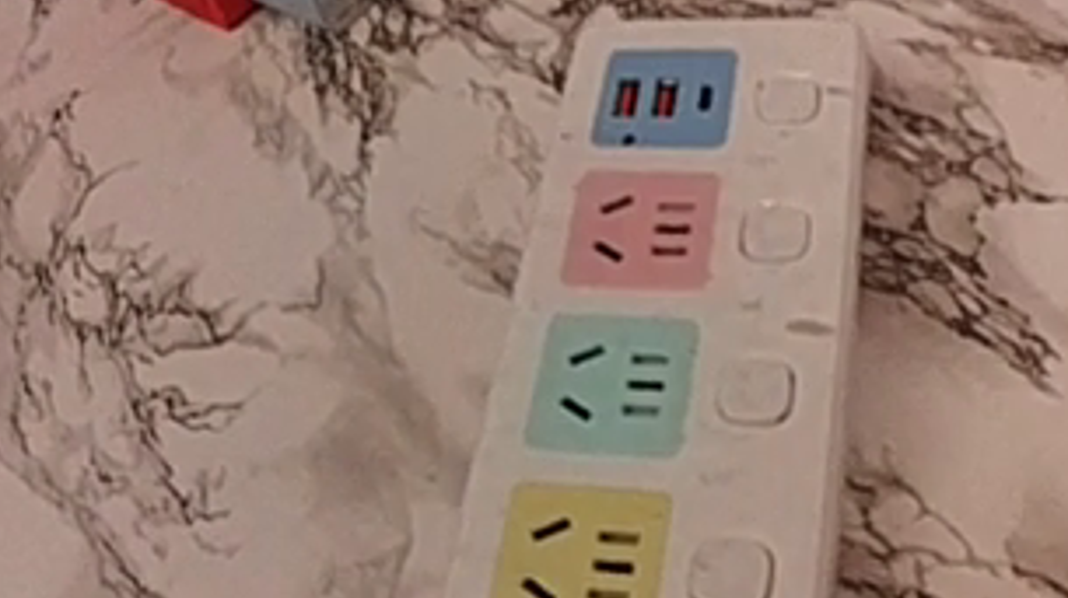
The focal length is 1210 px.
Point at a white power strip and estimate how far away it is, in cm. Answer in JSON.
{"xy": [660, 459], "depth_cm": 24.9}
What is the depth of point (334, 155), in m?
0.36
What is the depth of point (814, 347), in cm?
25.5
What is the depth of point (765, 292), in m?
0.27
